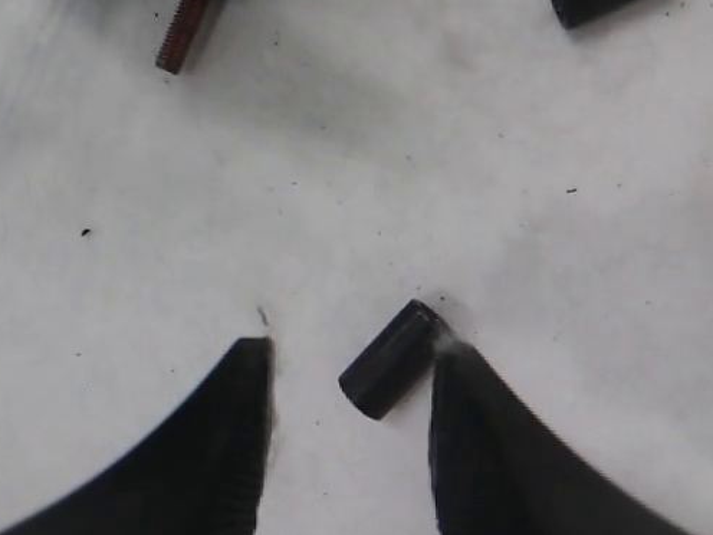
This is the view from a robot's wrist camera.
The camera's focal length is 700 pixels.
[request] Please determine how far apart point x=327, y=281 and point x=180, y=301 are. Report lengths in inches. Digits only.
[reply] 2.1
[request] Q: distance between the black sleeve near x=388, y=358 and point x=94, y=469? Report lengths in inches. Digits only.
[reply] 4.6
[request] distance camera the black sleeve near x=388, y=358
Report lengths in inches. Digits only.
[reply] 8.1
